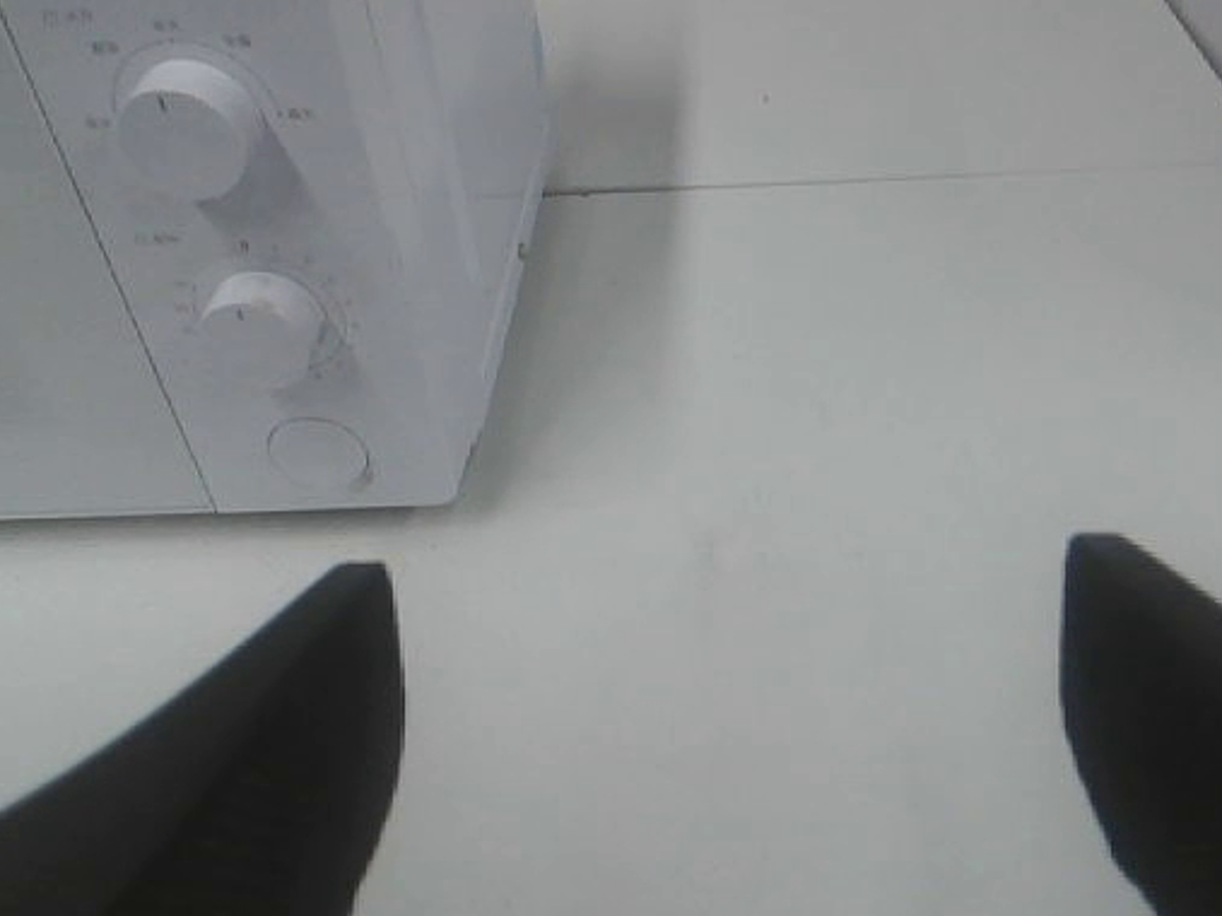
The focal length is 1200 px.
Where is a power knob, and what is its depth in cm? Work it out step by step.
Position in the image: (261, 324)
Edges: (239, 384), (281, 276)
Apparent size = √((281 − 239)² + (384 − 276)²) = 116 px
True size ≈ 4.0 cm
Depth = focal length × true size / apparent size = 1200 × 4.0 / 116 = 41.4 cm
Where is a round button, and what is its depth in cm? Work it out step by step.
Position in the image: (191, 124)
Edges: (153, 180), (229, 75)
Apparent size = √((229 − 153)² + (180 − 75)²) = 130 px
True size ≈ 3.8 cm
Depth = focal length × true size / apparent size = 1200 × 3.8 / 130 = 35.1 cm
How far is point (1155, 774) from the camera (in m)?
0.10
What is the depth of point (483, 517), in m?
0.48
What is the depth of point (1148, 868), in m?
0.10
